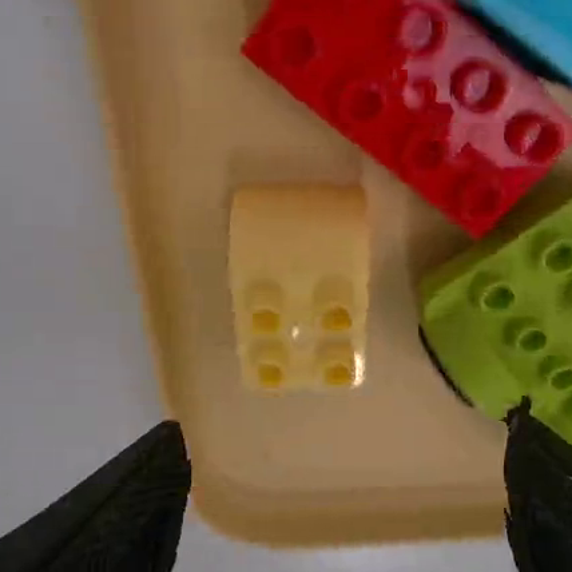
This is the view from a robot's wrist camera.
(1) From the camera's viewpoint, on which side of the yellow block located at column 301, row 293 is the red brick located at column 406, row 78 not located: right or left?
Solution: left
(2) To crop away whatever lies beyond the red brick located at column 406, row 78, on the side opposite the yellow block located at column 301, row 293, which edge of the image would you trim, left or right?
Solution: right
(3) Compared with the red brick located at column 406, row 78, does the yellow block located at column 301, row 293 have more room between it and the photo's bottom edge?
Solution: no
